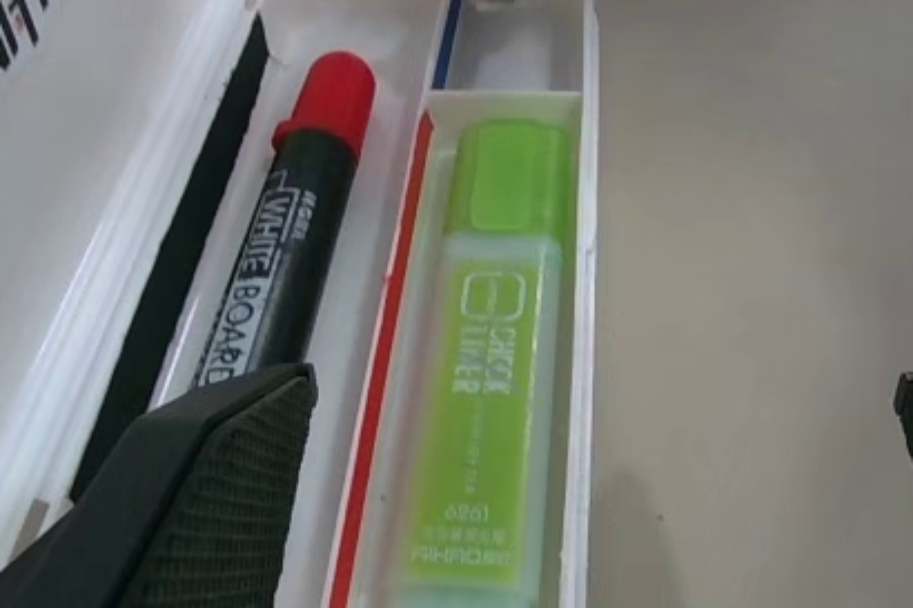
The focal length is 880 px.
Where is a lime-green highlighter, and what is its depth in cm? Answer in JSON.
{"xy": [464, 582], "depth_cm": 13.7}
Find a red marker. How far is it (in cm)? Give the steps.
Position in the image: (279, 275)
Edges: (255, 213), (335, 239)
Span in the image = sqrt((335 - 255)^2 + (239 - 213)^2) = 84 px
Real span ≈ 1.7 cm
Distance = focal length * real span / span in the image = 880 * 1.7 / 84 = 17.8 cm
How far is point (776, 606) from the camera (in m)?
0.14
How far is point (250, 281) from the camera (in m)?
0.17
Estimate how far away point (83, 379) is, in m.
0.15
